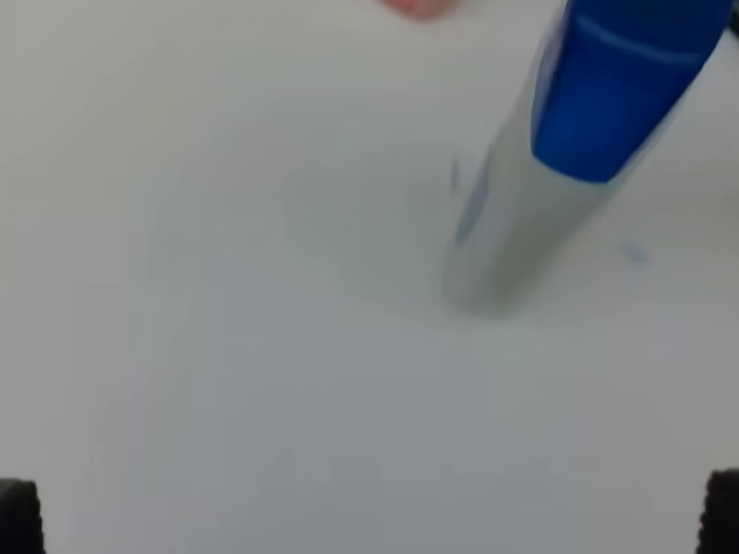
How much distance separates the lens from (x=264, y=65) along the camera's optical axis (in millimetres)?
364

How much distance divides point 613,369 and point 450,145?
0.317ft

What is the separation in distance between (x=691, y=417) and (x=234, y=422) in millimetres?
153

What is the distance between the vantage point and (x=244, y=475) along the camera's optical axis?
0.324 m

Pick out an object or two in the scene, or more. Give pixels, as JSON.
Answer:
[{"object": "white bottle", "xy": [582, 110]}]

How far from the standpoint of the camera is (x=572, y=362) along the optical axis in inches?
13.58

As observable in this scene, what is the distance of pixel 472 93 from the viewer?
0.369 metres

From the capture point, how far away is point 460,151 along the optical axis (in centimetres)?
36.2

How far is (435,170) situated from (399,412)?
0.088 metres

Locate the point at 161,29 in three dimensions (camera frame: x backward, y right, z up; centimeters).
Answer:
(-36.5, -7.6, 9.0)

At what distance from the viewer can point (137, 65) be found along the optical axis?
35.9 cm

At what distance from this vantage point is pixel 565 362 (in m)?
0.345

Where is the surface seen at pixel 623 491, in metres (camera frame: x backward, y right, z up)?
(-0.335, 0.083, -0.070)

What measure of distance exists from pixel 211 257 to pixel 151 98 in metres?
0.063

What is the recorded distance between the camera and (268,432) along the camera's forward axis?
0.328 meters
